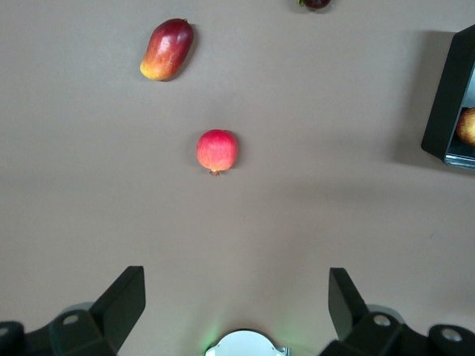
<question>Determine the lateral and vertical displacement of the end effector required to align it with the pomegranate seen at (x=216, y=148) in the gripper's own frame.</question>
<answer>left: 6.1 centimetres, up: 5.9 centimetres</answer>
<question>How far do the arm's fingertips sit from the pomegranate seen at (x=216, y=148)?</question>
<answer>41.2 centimetres</answer>
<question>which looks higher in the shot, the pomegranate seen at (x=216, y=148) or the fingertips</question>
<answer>the pomegranate seen at (x=216, y=148)</answer>
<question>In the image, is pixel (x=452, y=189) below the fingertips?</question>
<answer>no</answer>
